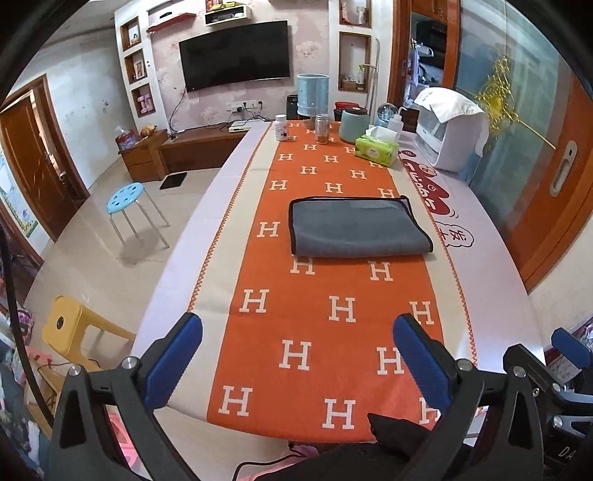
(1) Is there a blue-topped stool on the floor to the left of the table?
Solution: Yes, there is
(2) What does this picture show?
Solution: A folded grey cloth lies on a long table with an orange, H-patterned cover in a living room, with gripper arms in the foreground.
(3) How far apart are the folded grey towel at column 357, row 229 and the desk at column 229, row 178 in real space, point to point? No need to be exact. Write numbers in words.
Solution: Four hundred nine millimetres.
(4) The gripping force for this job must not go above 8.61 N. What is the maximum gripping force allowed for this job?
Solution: 8.61 N
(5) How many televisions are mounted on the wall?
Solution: One
